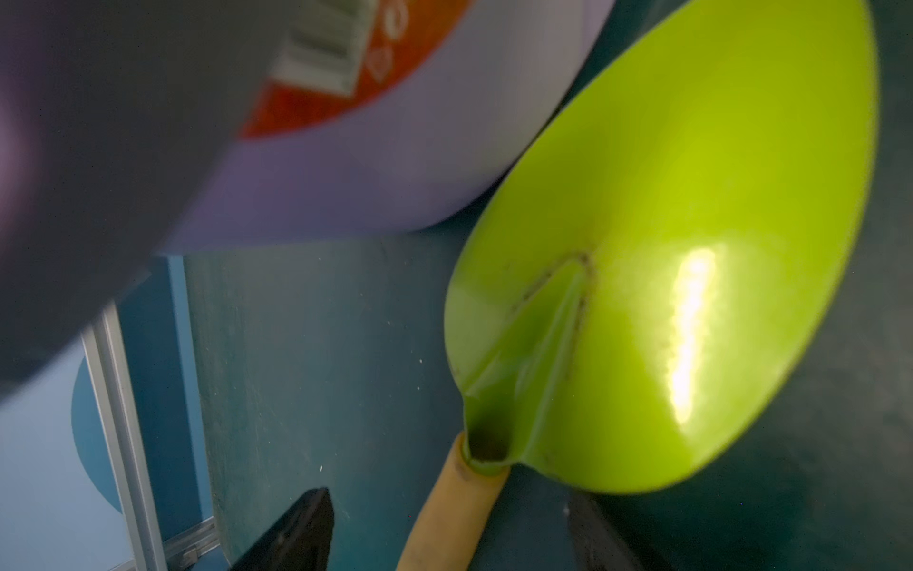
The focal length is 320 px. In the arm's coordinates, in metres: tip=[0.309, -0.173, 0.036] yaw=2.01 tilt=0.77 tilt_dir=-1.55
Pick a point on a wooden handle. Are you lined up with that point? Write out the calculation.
Wooden handle: at (448, 526)
Spot straight below the gripper: (458, 483)
Error right in the image ≈ -0.003 m
Error up in the image ≈ -0.014 m
Image right, in the arm's axes = (cos(yaw), sin(yaw)) = (cos(2.01), sin(2.01)) = (-0.425, 0.905)
Image up, in the arm's axes = (-sin(yaw), cos(yaw)) = (-0.905, -0.425)
Move = error right * image right + error up * image up = -0.003 * (-0.425, 0.905) + (-0.014) * (-0.905, -0.425) = (0.014, 0.003) m
Goal = tip + move = (0.309, -0.173) + (0.014, 0.003) = (0.323, -0.170) m
Distance to move = sqrt(0.014^2 + 0.003^2) = 0.014 m
Lined up (within 0.02 m)? 0.014 < 0.02, so yes
